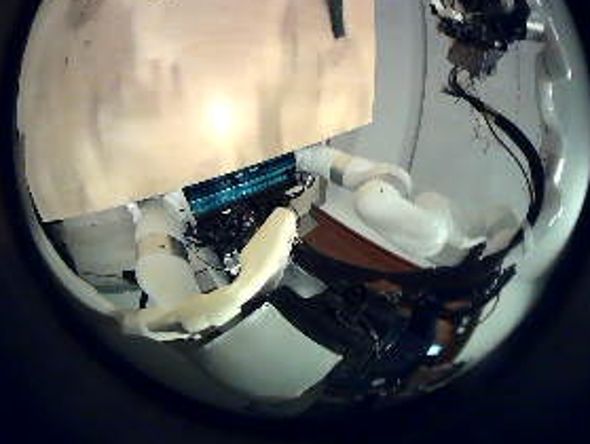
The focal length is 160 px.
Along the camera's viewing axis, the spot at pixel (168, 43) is 93 mm out.
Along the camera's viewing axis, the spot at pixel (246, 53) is 166 mm out.
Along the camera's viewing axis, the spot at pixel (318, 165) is 437 mm out.
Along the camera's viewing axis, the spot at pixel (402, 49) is 435 mm out.
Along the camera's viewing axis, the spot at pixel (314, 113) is 352 mm out.
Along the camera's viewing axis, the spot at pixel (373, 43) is 300 mm out.
